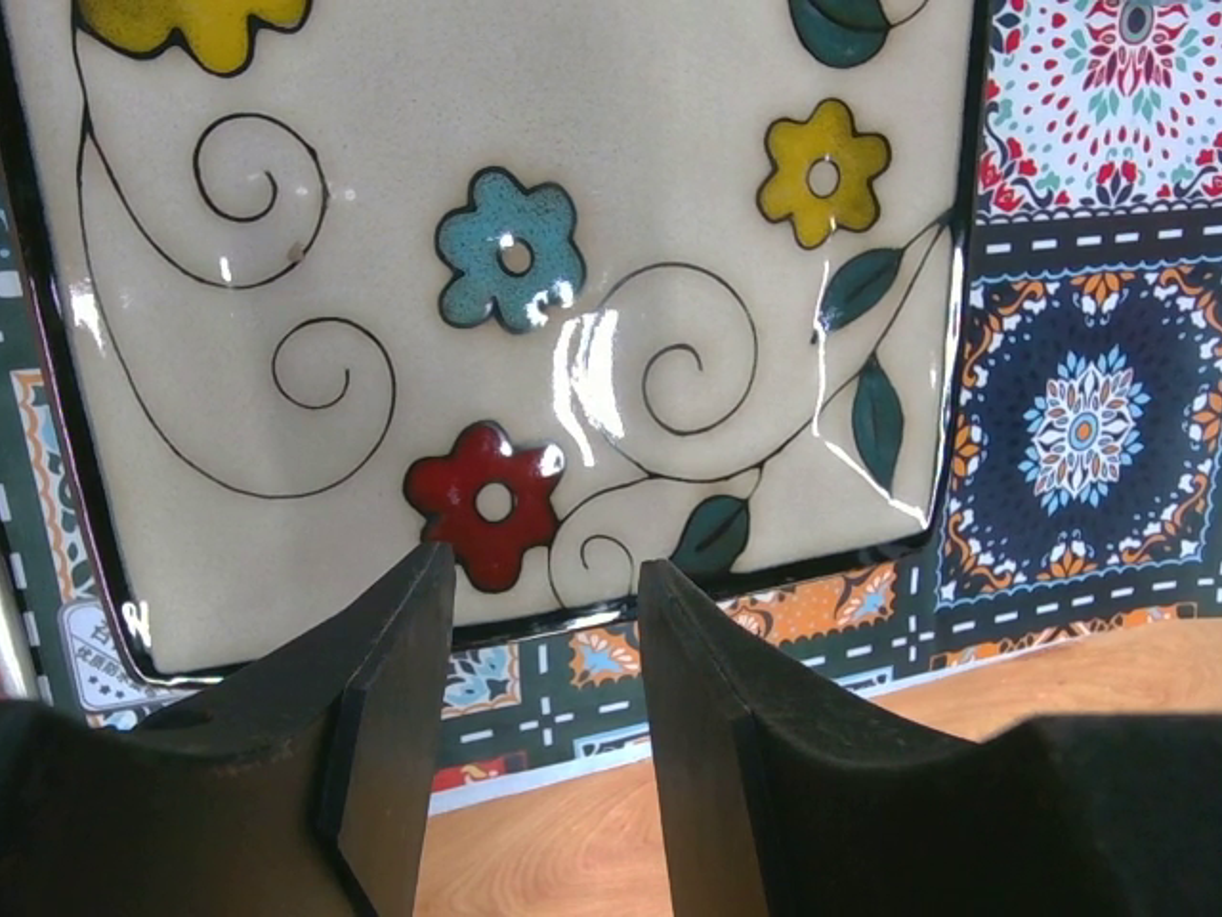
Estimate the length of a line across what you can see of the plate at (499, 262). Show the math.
Actual size ≈ 21.3 cm
Edge pixels: (48, 340), (953, 340)
Size in the image = 953 − 48 = 905 px
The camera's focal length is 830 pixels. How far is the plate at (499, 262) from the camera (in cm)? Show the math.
Distance = focal length × actual size ÷ size in the image = 830 × 21.3 ÷ 905 = 19.5 cm
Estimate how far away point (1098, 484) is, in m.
0.263
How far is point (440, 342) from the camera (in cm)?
18.6
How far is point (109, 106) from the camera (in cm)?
15.5
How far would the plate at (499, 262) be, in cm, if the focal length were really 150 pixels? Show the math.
Distance = focal length × actual size ÷ size in the image = 150 × 21.3 ÷ 905 = 3.5 cm
